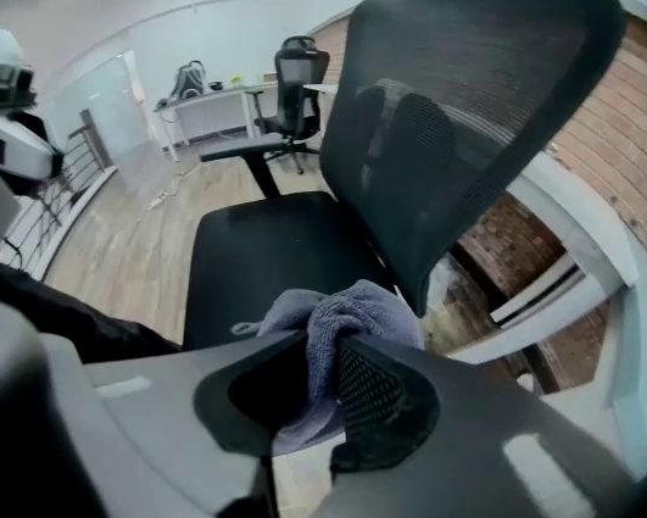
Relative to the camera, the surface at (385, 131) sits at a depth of 24.5 centimetres.
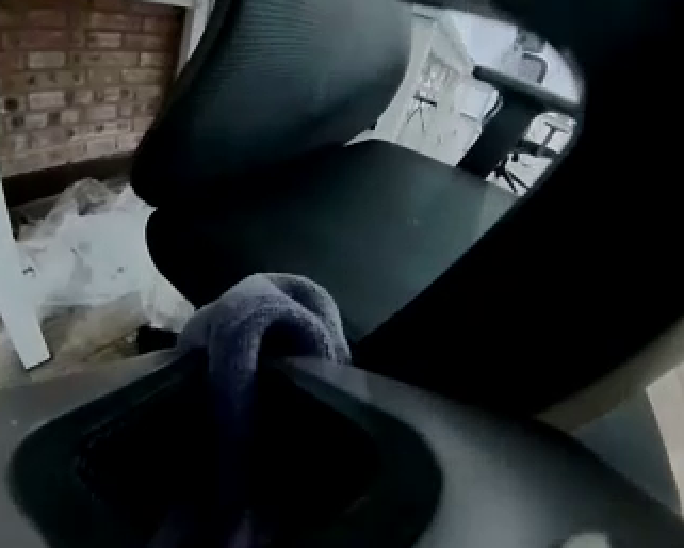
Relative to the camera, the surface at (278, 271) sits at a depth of 20.3 centimetres.
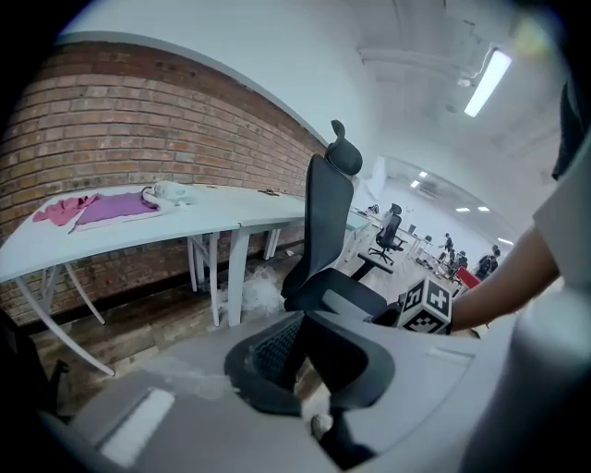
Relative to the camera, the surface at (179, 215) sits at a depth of 32.6 centimetres.
